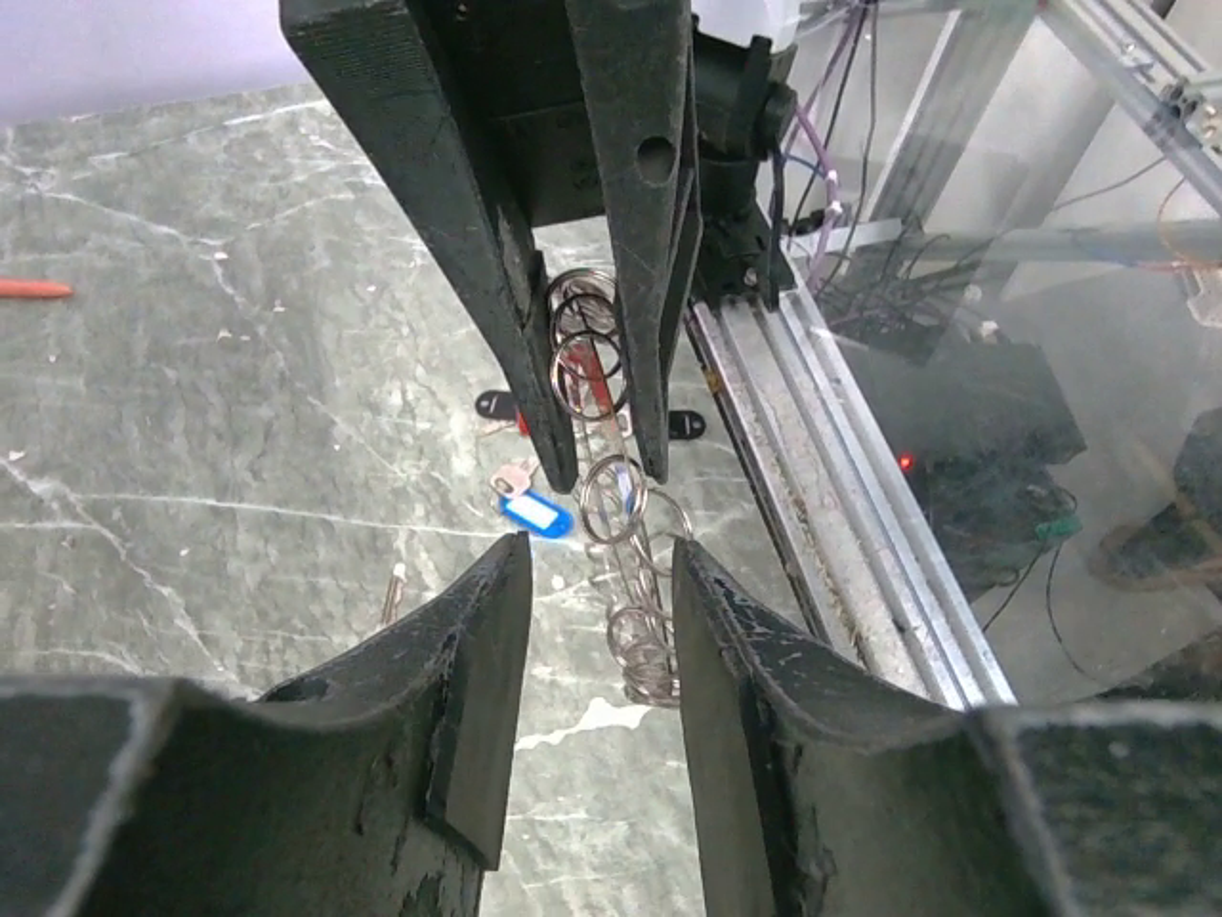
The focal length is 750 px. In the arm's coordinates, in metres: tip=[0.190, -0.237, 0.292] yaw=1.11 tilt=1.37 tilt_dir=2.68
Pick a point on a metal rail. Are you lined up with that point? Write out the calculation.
Metal rail: at (821, 476)
Spot straight below the gripper: (609, 757)
Error right in the picture ≈ 0.136 m
Error up in the picture ≈ 0.174 m
Picture right, in the arm's axes = (cos(yaw), sin(yaw)) = (cos(1.11), sin(1.11)) = (0.445, 0.896)
Picture up, in the arm's axes = (-sin(yaw), cos(yaw)) = (-0.896, 0.445)
Move = error right × picture right + error up × picture up = 0.136 × (0.445, 0.896) + 0.174 × (-0.896, 0.445) = (-0.095, 0.199) m
Goal = tip + move = (0.190, -0.237) + (-0.095, 0.199) = (0.095, -0.038) m
Length of the move = √((-0.095)² + 0.199²) = 0.221 m
Lined up (within 0.02 m)? 0.221 ≥ 0.02, so no
